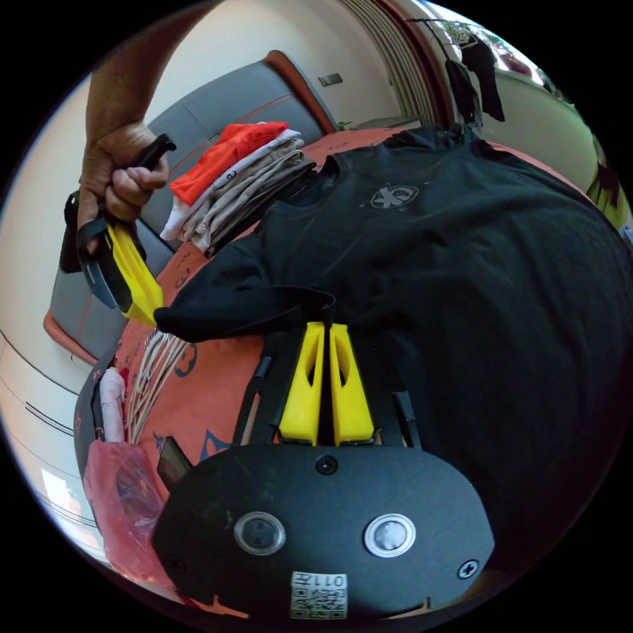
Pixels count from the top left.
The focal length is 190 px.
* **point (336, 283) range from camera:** 10.6 inches.
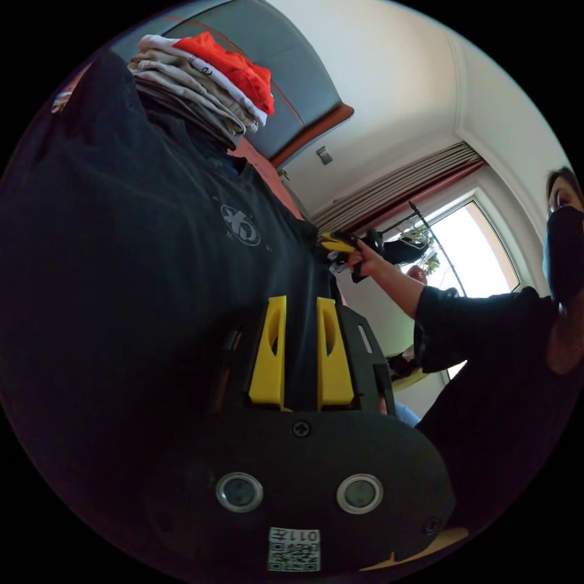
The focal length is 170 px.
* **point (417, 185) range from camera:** 68.9 inches.
